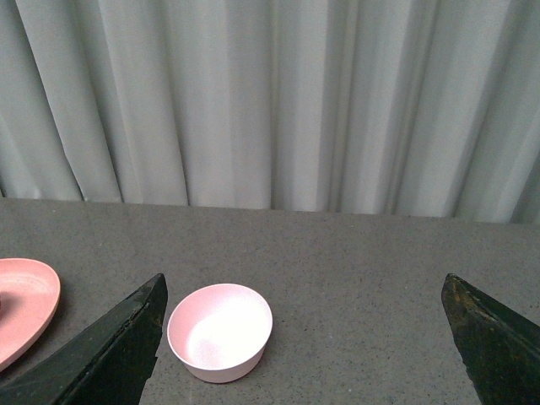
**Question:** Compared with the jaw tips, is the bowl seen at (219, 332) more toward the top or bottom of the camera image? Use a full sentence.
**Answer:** The bowl seen at (219, 332) is closer to the bottom edge than the jaw tips.

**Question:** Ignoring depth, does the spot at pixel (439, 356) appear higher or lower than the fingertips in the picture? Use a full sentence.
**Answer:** The spot at pixel (439, 356) is lower in the picture.

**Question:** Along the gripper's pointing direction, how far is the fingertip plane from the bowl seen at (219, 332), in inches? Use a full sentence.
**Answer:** Along the tool axis, the bowl seen at (219, 332) sits beyond the tool tip by 8.6 inches.

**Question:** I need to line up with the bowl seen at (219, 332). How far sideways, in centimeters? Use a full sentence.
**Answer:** Lining my fingers up with the bowl seen at (219, 332) takes a sideways move of 7.4 centimeters to the left.

